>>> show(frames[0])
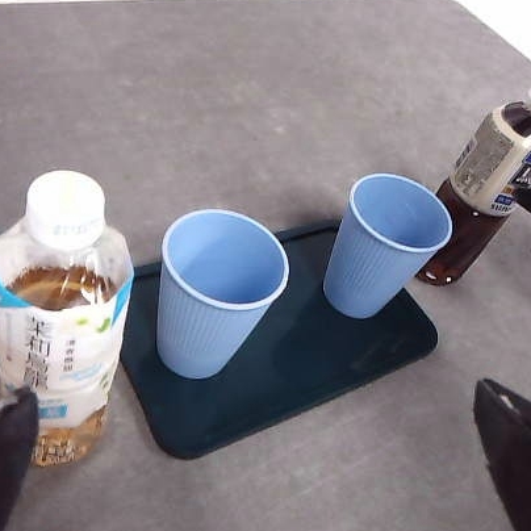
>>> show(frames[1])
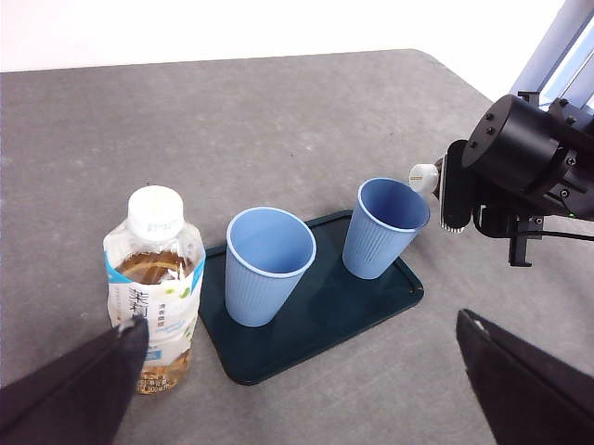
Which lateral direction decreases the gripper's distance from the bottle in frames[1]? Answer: left
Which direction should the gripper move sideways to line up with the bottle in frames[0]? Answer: left
